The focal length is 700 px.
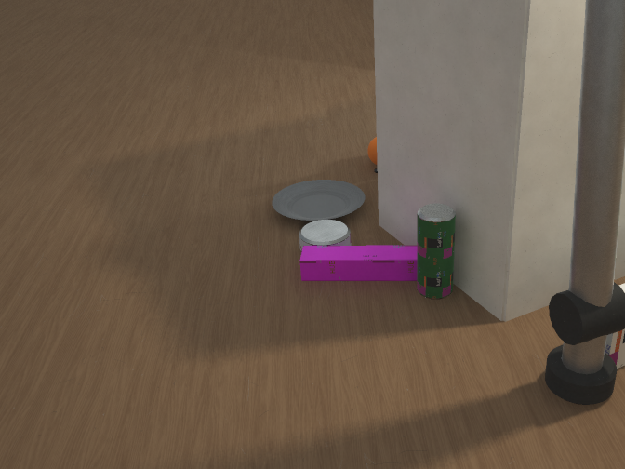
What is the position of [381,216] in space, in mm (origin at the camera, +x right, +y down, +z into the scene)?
(120, -31, 1218)

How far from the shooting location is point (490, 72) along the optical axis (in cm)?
84.8

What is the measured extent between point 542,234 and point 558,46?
249 mm

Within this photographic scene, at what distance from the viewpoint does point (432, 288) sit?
1.011 metres

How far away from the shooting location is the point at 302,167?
1.487 m

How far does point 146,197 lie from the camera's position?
1.402m

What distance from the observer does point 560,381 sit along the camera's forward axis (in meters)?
0.813

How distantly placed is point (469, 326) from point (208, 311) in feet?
1.231

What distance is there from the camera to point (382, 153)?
45.45 inches

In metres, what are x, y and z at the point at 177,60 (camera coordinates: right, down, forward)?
(-0.446, -0.572, 2.335)

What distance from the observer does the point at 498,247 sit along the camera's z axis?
0.928 meters

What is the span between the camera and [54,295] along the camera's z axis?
110.5cm

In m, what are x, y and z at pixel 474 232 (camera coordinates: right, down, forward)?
(0.225, -0.003, 0.969)

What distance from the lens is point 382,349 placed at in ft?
3.054

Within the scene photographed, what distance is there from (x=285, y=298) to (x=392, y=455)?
1.136 feet
